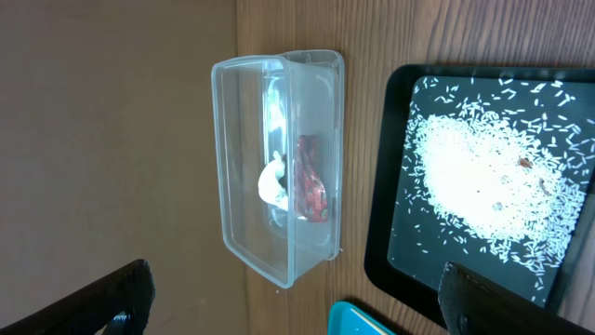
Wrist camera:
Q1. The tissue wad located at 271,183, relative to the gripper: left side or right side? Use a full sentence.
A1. Aligning the TCP with the tissue wad located at 271,183 requires a shift to the left.

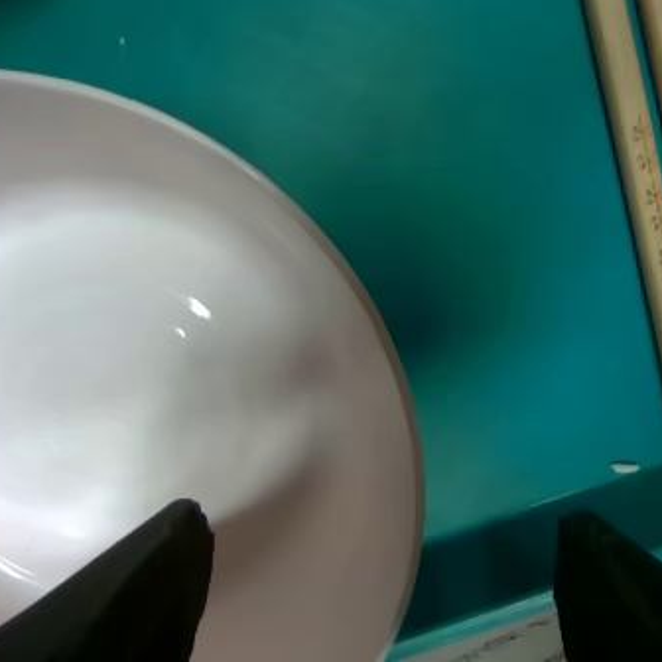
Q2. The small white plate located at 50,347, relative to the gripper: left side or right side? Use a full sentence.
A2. Aligning the TCP with the small white plate located at 50,347 requires a shift to the left.

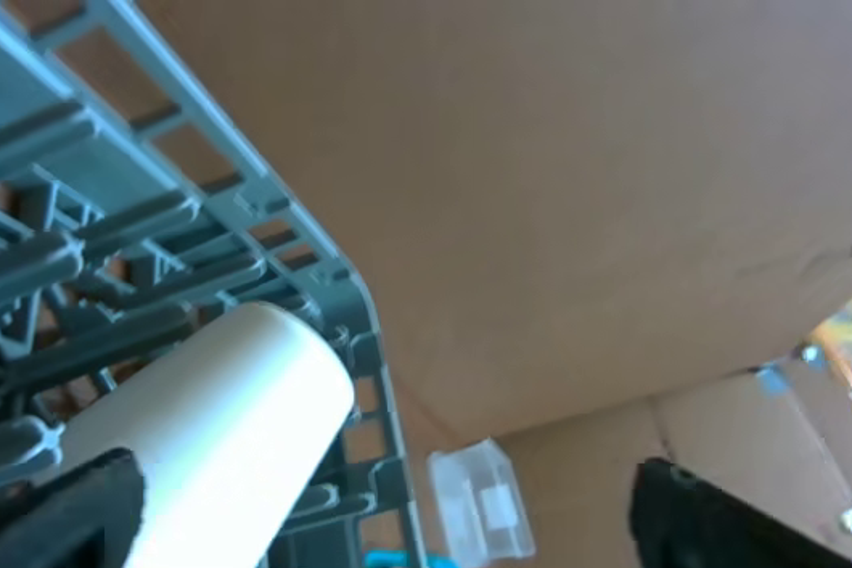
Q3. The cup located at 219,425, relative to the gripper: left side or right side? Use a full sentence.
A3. Aligning the TCP with the cup located at 219,425 requires a shift to the left.

